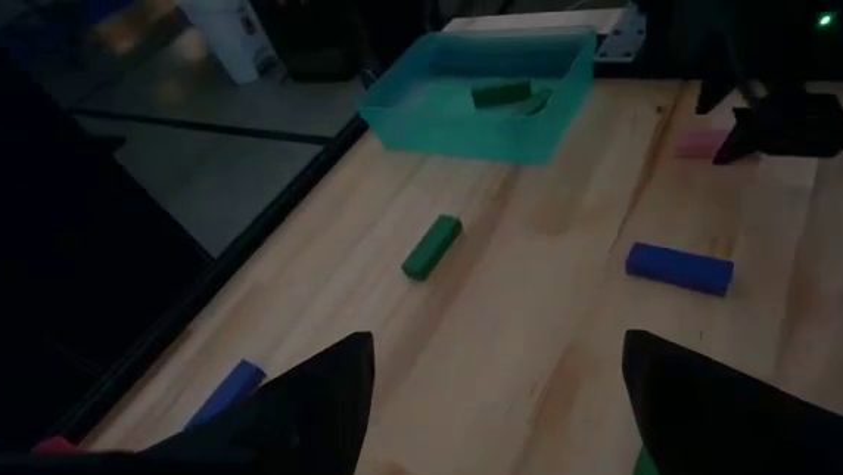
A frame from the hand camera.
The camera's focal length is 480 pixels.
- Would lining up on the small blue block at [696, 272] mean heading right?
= Yep
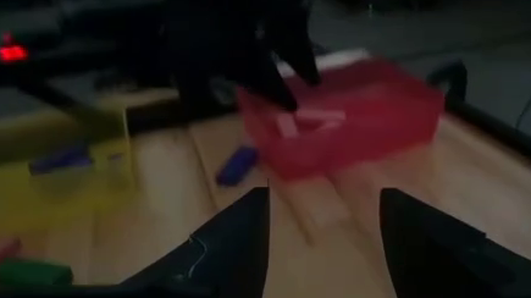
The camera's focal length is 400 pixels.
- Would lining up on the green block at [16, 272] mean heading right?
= Nope
